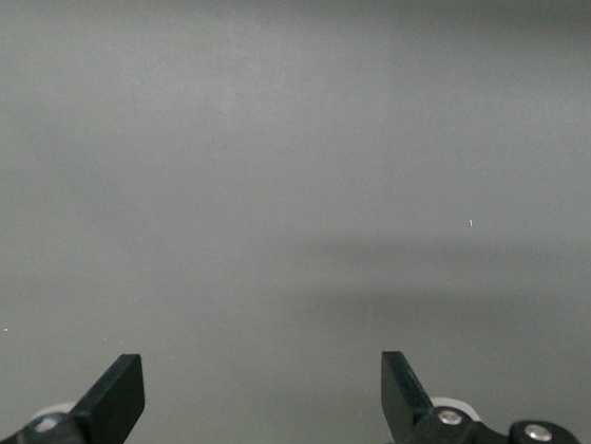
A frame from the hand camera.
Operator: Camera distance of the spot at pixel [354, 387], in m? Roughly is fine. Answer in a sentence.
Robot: The spot at pixel [354, 387] is at a depth of 0.63 m.
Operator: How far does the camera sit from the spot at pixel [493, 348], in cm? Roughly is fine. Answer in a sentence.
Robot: The spot at pixel [493, 348] is at a depth of 60 cm.
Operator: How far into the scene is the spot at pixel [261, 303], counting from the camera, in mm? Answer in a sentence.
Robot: The spot at pixel [261, 303] has a depth from the camera of 605 mm.
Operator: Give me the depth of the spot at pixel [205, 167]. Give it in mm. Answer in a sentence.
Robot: Relative to the camera, the spot at pixel [205, 167] sits at a depth of 570 mm.
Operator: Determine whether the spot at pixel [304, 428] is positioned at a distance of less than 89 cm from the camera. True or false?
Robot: true
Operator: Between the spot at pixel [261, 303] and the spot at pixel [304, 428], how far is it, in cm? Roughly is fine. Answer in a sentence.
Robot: As the crow flies, the spot at pixel [304, 428] to the spot at pixel [261, 303] is 22 cm.
